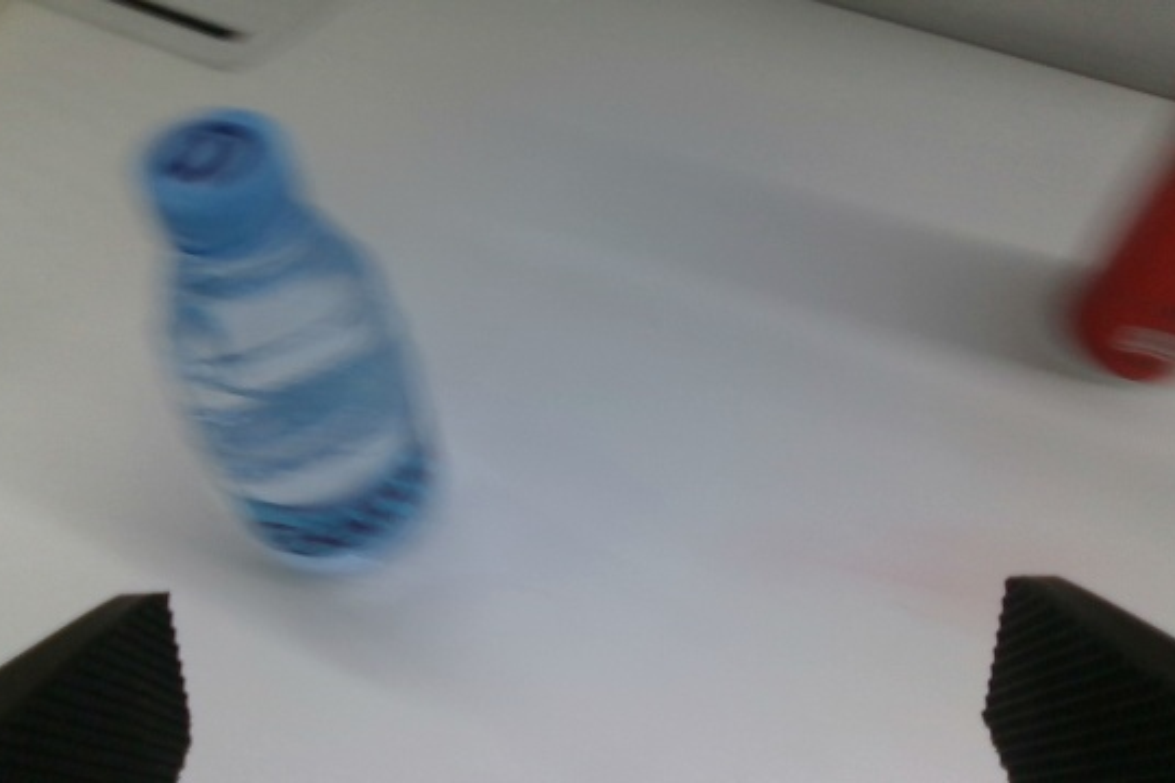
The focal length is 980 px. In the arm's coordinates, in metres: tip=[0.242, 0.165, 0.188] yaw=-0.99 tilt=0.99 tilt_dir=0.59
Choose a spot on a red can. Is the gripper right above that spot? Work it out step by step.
Red can: pixel (1169, 262)
Where the gripper would land: below the image
Offset right in the image: about 0.194 m
Offset up in the image: about 0.186 m
Image right, in the arm's axes = (cos(yaw), sin(yaw)) = (cos(-0.99), sin(-0.99)) = (0.549, -0.836)
Image up, in the arm's axes = (-sin(yaw), cos(yaw)) = (0.836, 0.549)
Move = offset right * image right + offset up * image up = 0.194 * (0.549, -0.836) + 0.186 * (0.836, 0.549) = (0.262, -0.060) m
Target = tip + move = (0.242, 0.165) + (0.262, -0.060) = (0.504, 0.105) m
Length of the move = sqrt(0.262^2 + (-0.060)^2) = 0.269 m
Lined up (within 0.02 m)? 0.269 >= 0.02, so no
